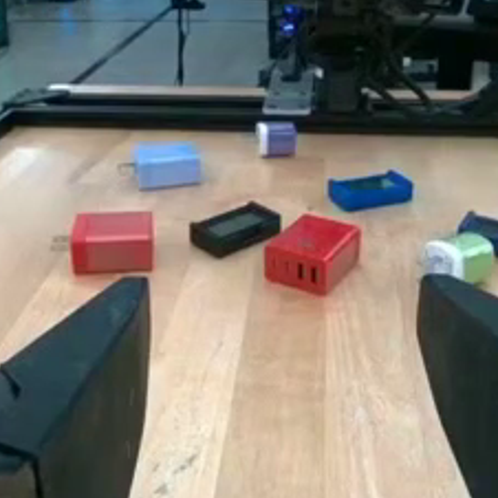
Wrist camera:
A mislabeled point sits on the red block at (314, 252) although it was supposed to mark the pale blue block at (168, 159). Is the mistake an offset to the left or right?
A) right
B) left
A) right
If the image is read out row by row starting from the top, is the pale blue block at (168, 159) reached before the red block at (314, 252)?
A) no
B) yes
B) yes
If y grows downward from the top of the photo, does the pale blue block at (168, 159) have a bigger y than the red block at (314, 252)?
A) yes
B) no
B) no
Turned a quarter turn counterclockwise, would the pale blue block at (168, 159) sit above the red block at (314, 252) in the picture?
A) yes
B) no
B) no
